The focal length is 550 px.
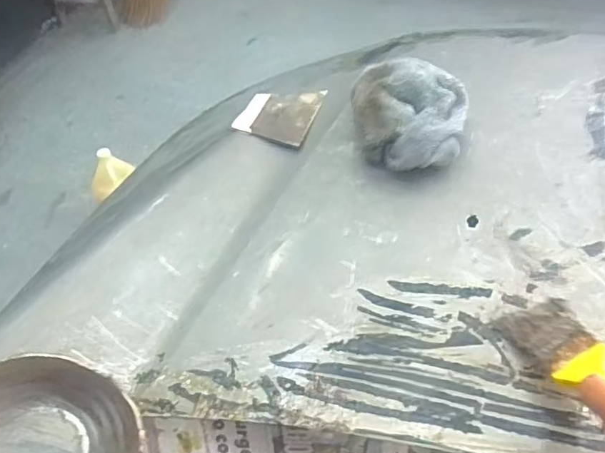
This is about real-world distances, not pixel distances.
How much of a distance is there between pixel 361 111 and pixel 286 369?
0.33m

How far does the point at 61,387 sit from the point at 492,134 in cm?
54.1

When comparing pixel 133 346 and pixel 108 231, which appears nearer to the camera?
pixel 133 346

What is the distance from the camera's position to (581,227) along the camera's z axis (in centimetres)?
54.9

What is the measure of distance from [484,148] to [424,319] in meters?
0.25

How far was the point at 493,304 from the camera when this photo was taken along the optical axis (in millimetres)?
501

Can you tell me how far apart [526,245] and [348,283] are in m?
0.18

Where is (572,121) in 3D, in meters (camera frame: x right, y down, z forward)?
(0.326, -0.127, 0.657)

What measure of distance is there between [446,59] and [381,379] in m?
0.53

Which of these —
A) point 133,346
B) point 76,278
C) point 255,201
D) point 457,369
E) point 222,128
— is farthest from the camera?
point 222,128

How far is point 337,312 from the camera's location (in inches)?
20.37

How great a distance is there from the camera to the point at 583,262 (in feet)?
1.71

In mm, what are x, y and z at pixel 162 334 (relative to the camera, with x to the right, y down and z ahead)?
(-136, 106, 531)

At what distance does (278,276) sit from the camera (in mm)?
560

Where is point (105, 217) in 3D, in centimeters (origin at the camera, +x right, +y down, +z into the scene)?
(-23.4, -1.1, 64.9)

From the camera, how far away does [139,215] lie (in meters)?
0.64

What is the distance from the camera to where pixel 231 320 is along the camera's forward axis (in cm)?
53.2

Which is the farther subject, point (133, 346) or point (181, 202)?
point (181, 202)

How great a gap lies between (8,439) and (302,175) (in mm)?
433

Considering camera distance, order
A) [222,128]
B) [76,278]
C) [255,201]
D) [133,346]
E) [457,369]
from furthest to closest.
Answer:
[222,128] > [255,201] > [76,278] > [133,346] > [457,369]

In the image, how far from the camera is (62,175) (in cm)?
209.3

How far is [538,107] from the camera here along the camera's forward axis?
68.7 centimetres

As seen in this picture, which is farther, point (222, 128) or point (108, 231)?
point (222, 128)
